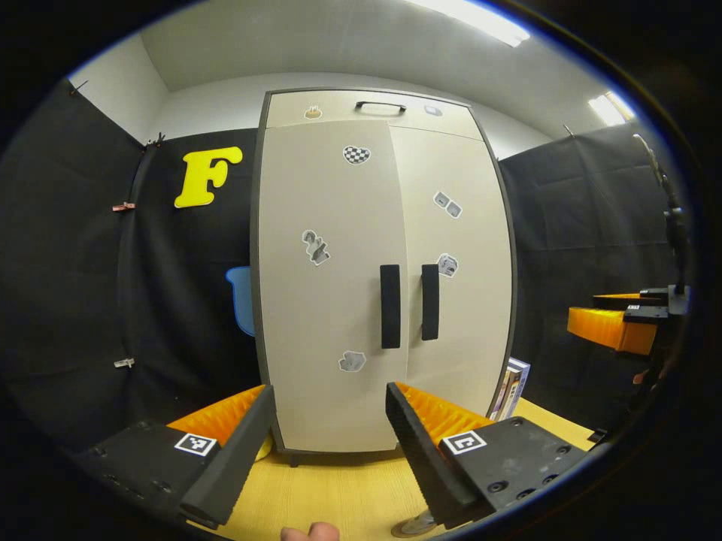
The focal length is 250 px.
How far does the surface at x=410, y=439 sit from the surface at x=421, y=179?

about 443 mm

Quick one: depth of the surface at x=421, y=179?

about 415 mm

What is the distance between the camera and the surface at x=251, y=170?

about 891 mm

How far do you reckon the surface at x=387, y=247 is from the surface at x=148, y=245?

about 984 mm

From this vantage point, how far off is the surface at x=410, y=439?

about 87 mm

For this image, determine the depth of the surface at x=148, y=245.

about 706 mm

Depth-wise, which is further back, the surface at x=200, y=299 or the surface at x=441, y=111?

the surface at x=200, y=299

Please verify whether the lens is less than 800 mm from the surface at x=387, y=247. (Y/N)

Y

